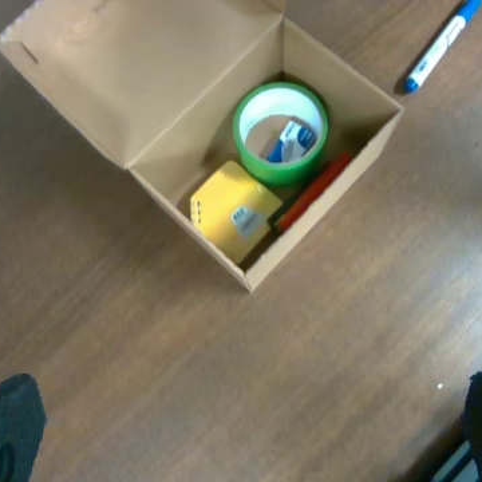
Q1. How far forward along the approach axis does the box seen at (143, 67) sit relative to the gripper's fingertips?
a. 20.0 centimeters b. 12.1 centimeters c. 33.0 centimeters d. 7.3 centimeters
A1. c

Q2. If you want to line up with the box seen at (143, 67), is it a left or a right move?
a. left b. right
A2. a

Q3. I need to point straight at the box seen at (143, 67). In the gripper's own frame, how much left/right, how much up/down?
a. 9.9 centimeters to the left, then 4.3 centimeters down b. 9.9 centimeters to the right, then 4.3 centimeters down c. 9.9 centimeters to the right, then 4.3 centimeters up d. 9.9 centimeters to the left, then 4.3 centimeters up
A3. d

